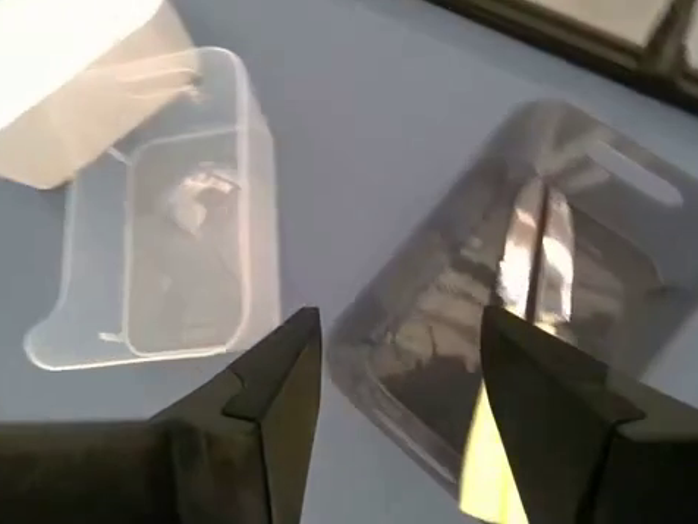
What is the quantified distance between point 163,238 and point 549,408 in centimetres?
34.4

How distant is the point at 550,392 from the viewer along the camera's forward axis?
0.074 meters

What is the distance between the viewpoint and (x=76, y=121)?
1.128ft

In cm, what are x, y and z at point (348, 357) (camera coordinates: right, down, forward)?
(-0.1, 6.5, 32.2)

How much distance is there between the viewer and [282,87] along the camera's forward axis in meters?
0.385

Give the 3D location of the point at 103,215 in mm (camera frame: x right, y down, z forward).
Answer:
(-198, -38, 380)

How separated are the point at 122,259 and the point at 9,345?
0.362 feet

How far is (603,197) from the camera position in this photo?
1.049 feet

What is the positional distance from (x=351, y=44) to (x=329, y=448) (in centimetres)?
30.9

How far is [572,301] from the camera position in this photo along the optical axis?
12.12 inches

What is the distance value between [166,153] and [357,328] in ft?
0.700

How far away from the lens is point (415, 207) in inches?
13.45

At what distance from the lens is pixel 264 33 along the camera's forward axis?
0.402 metres

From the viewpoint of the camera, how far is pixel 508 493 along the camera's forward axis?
0.209 m

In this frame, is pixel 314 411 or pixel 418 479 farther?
pixel 418 479

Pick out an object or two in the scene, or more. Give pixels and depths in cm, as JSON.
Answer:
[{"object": "dark grey tub", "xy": [619, 264], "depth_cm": 30.8}]

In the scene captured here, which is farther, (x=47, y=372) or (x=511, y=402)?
(x=47, y=372)

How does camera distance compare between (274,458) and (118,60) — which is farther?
(118,60)
